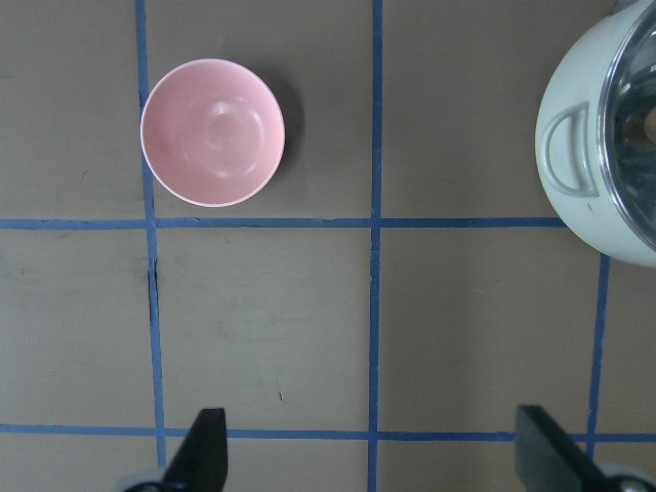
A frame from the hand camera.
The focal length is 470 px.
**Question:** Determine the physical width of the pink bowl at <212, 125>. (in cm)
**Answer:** The pink bowl at <212, 125>: about 13.4 cm.

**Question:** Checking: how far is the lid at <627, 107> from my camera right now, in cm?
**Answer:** The depth is 42.6 cm.

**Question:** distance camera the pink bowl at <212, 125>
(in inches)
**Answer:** Somewhere near 19.0 in.

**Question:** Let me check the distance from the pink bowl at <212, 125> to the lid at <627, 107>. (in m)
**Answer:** About 0.392 m apart.

